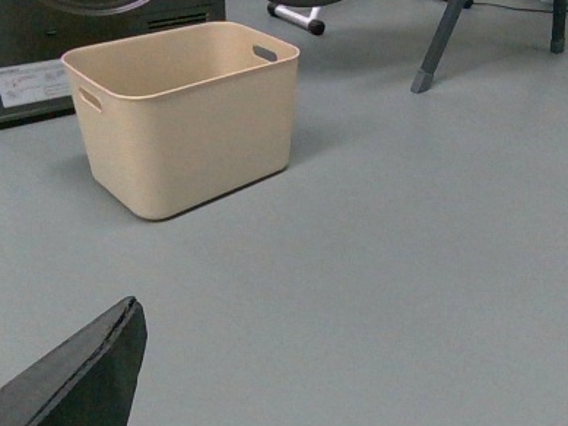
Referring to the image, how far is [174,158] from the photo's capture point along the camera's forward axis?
1.018m

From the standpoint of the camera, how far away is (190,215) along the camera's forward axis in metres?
1.093

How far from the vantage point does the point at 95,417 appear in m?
0.085

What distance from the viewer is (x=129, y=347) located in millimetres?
96

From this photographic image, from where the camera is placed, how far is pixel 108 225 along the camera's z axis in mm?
1059

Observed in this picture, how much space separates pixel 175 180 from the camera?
1043 millimetres

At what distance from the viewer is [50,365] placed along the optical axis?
82mm
